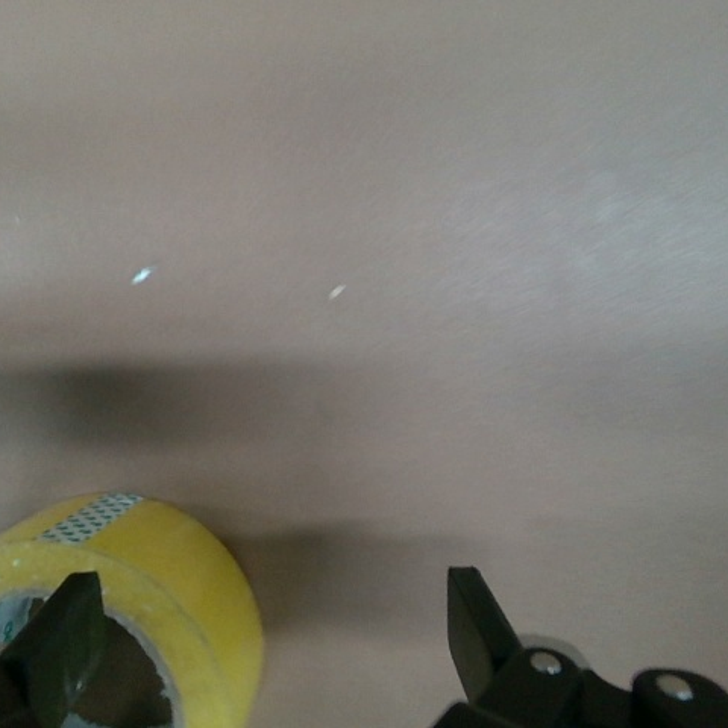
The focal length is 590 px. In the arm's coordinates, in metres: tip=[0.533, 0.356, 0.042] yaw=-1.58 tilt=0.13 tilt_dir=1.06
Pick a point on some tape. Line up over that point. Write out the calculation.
Tape: pixel (178, 595)
Going straight down, the gripper lands at: (293, 538)
Error right in the image ≈ -0.025 m
Error up in the image ≈ 0.000 m
Image right, in the arm's axes = (cos(yaw), sin(yaw)) = (cos(-1.58), sin(-1.58)) = (-0.009, -1.000)
Image up, in the arm's axes = (-sin(yaw), cos(yaw)) = (1.000, -0.009)
Move = error right × image right + error up × image up = -0.025 × (-0.009, -1.000) + 0.000 × (1.000, -0.009) = (0.000, 0.025) m
Target = tip + move = (0.533, 0.356) + (0.000, 0.025) = (0.533, 0.381) m
Length of the move = √(0.000² + 0.025²) = 0.025 m
Lined up before the move (within 0.02 m)? 0.025 ≥ 0.02, so no
